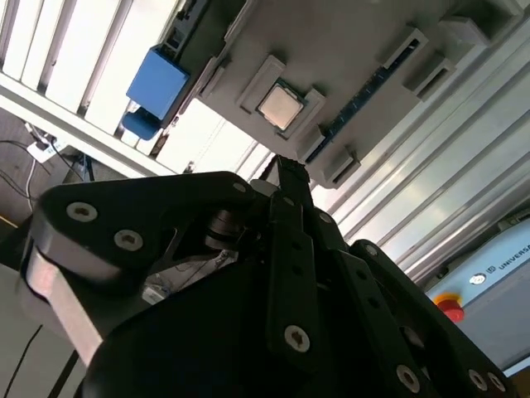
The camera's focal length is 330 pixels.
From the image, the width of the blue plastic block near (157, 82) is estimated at 2.0cm.
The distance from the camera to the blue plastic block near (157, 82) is 15.4cm.
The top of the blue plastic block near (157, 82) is 16.1cm above the table.
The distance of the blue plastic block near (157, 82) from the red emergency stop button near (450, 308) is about 39.9cm.
